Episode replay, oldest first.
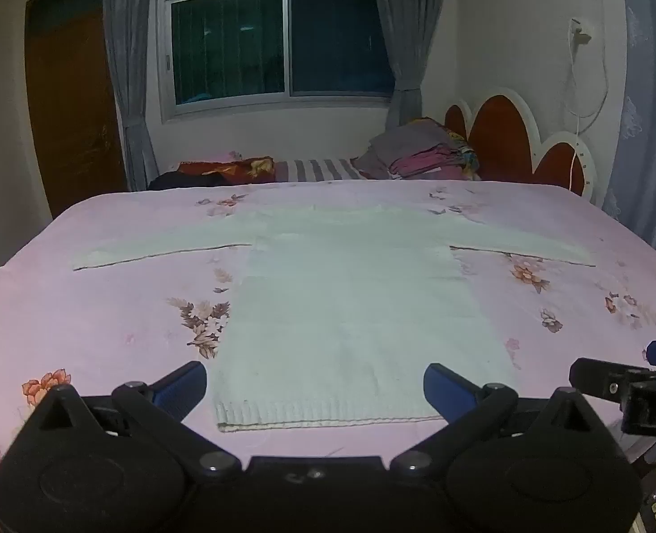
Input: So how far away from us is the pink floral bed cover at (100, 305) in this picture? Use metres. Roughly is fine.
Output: 0.5
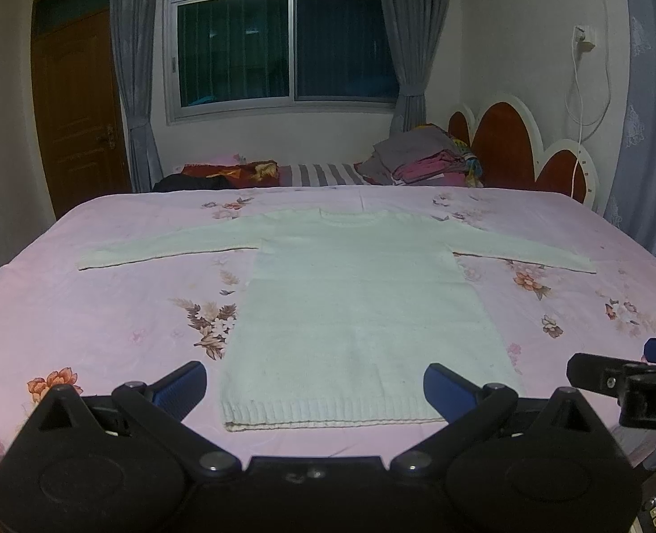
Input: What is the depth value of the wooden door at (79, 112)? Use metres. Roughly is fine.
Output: 1.8
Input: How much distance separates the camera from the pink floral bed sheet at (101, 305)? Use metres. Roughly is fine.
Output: 0.5
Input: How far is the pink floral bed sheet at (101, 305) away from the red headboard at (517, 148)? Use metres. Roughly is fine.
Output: 1.9
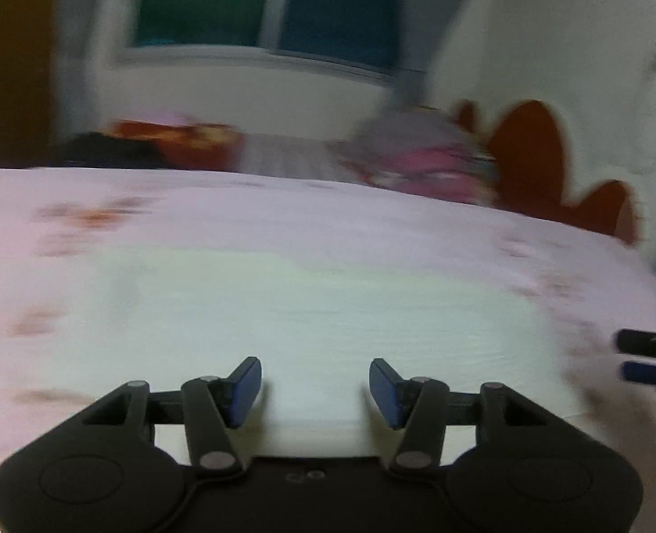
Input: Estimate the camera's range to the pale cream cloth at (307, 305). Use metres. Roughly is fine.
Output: 0.3
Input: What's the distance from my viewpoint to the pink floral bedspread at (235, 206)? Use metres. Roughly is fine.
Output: 0.4
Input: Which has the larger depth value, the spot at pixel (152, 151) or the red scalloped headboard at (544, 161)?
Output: red scalloped headboard at (544, 161)
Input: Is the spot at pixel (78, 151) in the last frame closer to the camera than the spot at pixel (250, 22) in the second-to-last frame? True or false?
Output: True
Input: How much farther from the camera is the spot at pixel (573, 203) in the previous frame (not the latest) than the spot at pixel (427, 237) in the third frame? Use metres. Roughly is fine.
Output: 0.6
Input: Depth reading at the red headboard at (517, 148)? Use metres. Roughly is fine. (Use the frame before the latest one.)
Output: 1.5
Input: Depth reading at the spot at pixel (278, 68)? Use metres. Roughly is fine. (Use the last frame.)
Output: 1.6
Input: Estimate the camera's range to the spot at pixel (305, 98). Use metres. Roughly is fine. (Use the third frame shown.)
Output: 1.8
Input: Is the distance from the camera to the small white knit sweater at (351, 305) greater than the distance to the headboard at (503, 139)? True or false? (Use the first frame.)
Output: False
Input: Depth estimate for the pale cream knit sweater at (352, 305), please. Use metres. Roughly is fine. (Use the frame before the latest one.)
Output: 0.5
